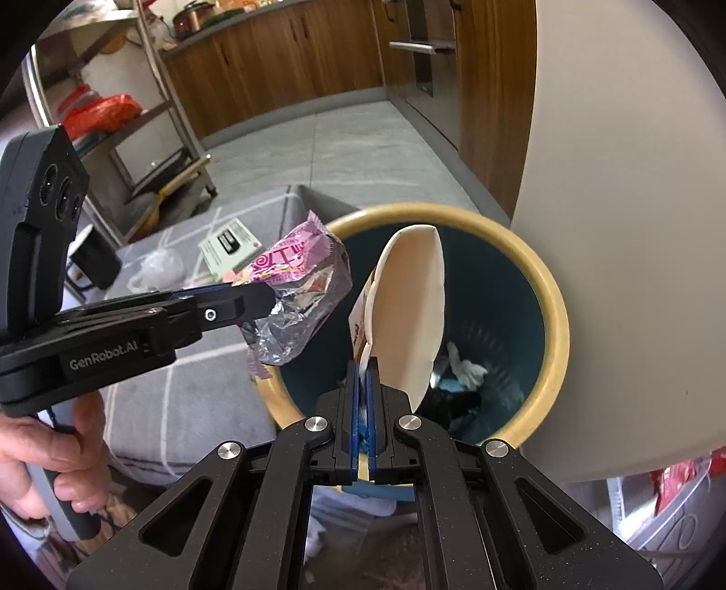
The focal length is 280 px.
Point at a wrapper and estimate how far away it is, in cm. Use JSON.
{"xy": [306, 269], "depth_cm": 14.1}
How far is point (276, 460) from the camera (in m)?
0.061
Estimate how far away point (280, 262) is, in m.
0.147
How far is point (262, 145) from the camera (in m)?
1.198
